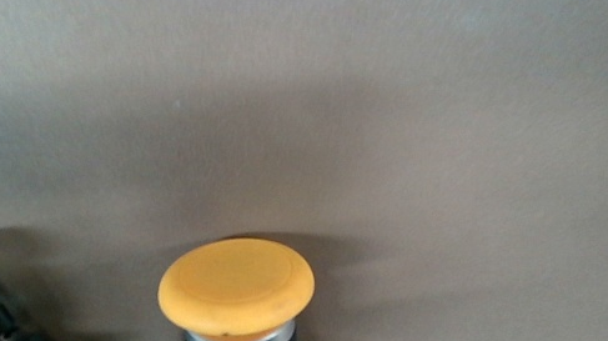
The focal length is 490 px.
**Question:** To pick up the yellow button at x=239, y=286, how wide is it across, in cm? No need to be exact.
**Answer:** 4 cm wide.

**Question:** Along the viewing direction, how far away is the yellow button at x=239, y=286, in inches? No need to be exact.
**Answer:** 5 in, roughly.

